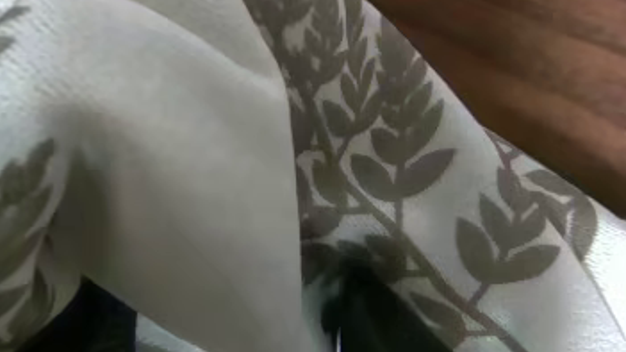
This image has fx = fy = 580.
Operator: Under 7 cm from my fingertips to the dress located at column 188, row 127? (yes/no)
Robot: Yes
